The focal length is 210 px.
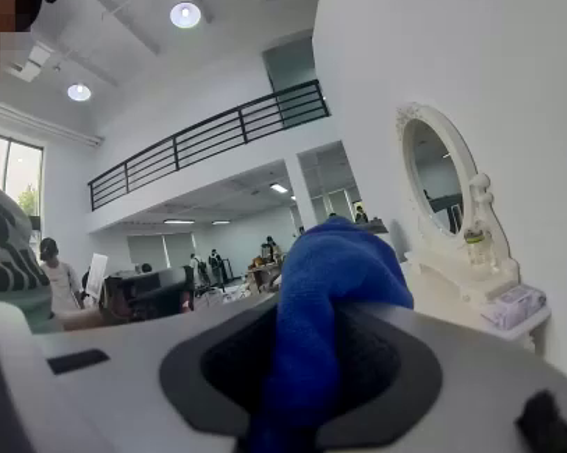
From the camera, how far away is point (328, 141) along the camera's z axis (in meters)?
3.115

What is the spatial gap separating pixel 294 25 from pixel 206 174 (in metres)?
3.579

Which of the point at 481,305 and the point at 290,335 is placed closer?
the point at 290,335

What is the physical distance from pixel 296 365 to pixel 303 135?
11.426ft

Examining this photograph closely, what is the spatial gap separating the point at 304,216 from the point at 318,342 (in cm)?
318.2

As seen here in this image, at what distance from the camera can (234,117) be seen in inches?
141.13

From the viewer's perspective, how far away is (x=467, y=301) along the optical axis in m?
0.560

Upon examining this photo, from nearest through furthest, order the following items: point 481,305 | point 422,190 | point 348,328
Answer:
point 348,328
point 481,305
point 422,190

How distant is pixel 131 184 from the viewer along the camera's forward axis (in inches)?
163.25

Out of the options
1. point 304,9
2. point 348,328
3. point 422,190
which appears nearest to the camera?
point 348,328

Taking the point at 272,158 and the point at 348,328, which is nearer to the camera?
the point at 348,328

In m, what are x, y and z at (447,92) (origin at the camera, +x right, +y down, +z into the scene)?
(0.559, -0.440, 0.493)

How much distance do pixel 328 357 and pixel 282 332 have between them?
25mm

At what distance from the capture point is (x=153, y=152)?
13.072 feet

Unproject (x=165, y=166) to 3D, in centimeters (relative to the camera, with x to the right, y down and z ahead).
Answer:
(-245.0, -114.8, 392.9)

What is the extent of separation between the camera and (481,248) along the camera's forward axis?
1.729ft

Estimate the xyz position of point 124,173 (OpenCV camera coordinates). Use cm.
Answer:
(-366.8, -107.3, 416.1)

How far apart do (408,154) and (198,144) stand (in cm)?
383.7

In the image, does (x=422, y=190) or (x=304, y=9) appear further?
(x=304, y=9)

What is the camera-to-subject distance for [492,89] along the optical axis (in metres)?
0.315

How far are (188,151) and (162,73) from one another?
2.272 m

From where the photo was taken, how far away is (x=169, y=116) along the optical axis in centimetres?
385.3

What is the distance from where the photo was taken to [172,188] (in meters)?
3.825
